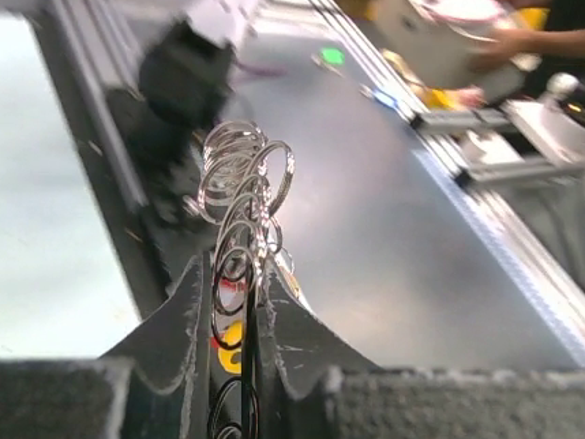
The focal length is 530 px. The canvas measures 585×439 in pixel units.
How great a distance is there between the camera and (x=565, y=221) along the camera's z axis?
1.011m

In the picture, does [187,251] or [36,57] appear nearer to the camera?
[187,251]

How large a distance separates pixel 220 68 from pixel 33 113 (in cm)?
21.3

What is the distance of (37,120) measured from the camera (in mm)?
526

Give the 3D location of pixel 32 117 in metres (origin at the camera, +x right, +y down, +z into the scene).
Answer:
(-0.270, -0.105, 0.525)

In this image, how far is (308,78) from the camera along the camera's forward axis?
831 mm

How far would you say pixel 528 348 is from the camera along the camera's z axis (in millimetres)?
657

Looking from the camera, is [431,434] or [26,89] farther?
[26,89]

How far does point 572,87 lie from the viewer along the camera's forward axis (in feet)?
3.199

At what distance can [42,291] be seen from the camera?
0.418 metres

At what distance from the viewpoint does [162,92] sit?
47.0 centimetres

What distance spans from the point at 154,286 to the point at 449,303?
351 mm

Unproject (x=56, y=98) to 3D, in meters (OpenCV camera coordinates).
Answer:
(-0.261, -0.133, 0.561)

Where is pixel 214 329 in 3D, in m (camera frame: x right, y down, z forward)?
(-0.013, 0.019, 0.091)

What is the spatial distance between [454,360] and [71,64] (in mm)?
550

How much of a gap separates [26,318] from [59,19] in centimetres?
43.0

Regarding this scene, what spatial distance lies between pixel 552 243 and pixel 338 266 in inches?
22.06

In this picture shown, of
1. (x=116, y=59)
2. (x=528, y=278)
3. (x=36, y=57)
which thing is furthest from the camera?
(x=528, y=278)

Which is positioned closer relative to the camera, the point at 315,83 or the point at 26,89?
the point at 26,89

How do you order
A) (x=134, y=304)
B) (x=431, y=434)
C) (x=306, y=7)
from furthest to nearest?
(x=306, y=7) → (x=134, y=304) → (x=431, y=434)

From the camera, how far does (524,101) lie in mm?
1045

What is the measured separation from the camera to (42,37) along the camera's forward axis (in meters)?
0.621

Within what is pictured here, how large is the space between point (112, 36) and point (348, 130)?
0.355 meters
